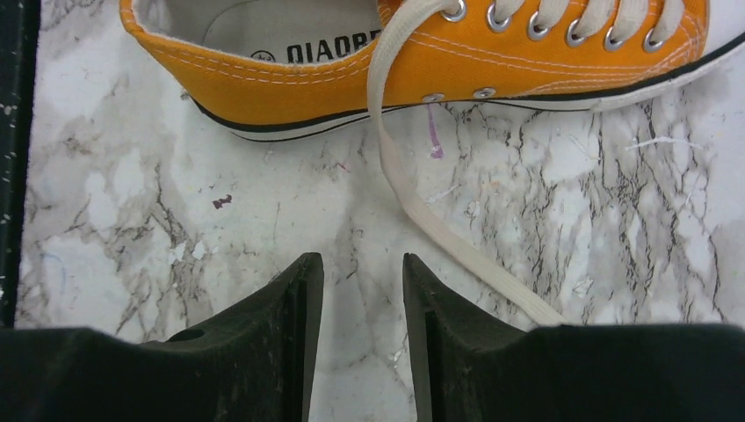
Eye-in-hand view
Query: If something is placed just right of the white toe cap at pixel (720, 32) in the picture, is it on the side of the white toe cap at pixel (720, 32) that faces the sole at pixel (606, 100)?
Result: no
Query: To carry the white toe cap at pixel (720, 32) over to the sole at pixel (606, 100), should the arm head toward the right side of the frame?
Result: no
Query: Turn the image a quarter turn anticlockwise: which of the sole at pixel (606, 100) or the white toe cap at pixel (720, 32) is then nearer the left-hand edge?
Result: the white toe cap
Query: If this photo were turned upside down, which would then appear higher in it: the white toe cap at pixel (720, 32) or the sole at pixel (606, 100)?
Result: the sole
